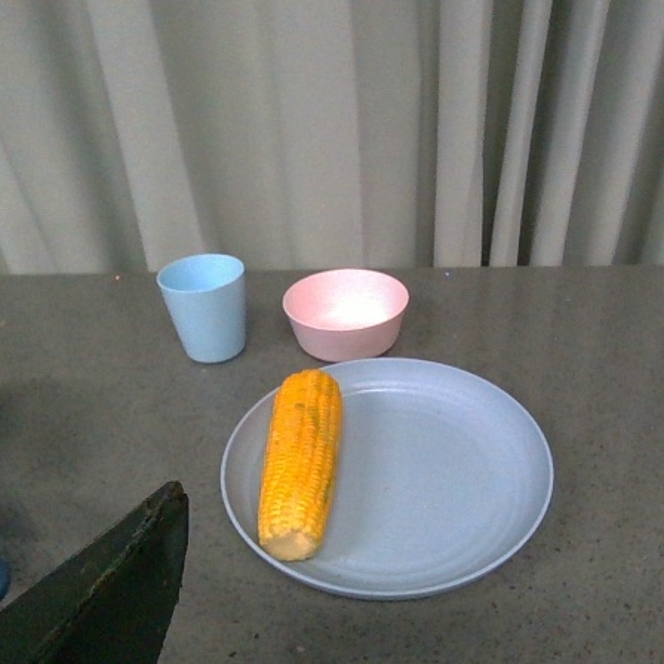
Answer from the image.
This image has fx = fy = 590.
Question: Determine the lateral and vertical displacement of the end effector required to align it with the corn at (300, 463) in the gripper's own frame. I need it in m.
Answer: 0.060 m left, 0.172 m down

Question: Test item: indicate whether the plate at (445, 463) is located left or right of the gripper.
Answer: Right

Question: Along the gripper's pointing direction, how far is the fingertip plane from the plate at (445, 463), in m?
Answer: 0.260 m

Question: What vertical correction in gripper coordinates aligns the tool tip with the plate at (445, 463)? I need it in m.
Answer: 0.210 m down

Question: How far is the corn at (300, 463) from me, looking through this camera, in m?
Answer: 0.372 m

